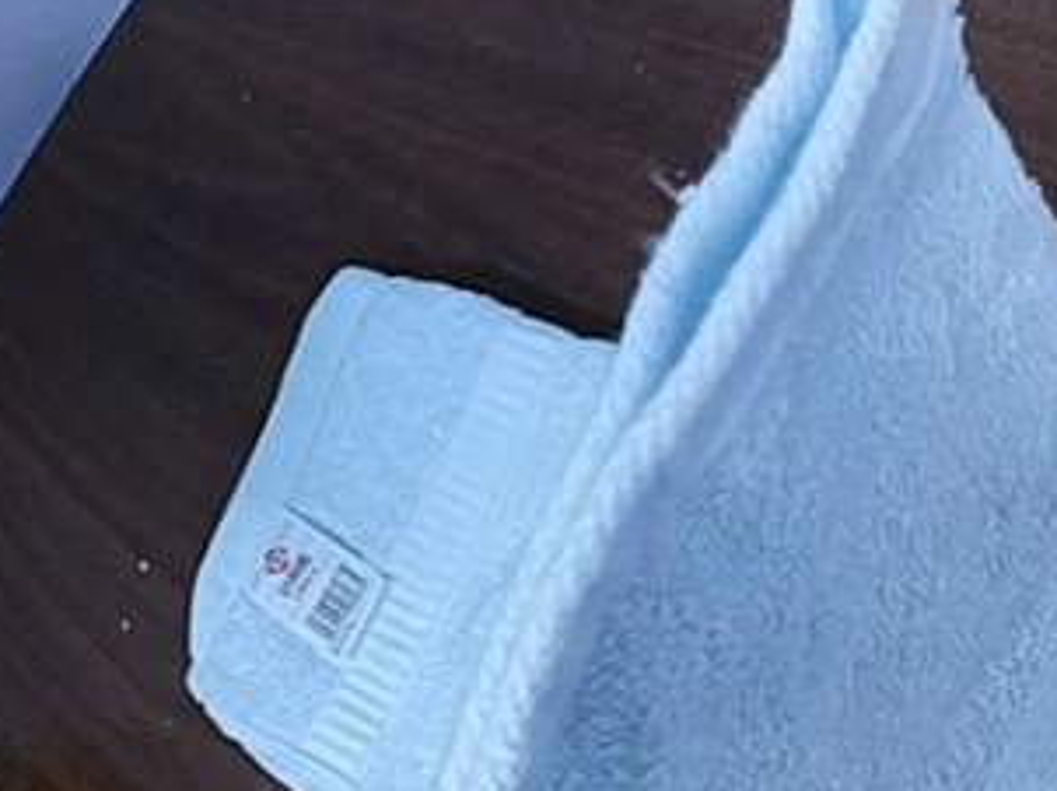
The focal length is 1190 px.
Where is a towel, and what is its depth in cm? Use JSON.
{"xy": [428, 418], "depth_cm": 35.6}
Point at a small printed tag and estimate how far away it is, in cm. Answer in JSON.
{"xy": [320, 586], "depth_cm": 35.7}
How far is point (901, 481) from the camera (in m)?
0.123
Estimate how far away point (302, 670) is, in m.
0.350
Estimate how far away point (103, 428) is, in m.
0.443
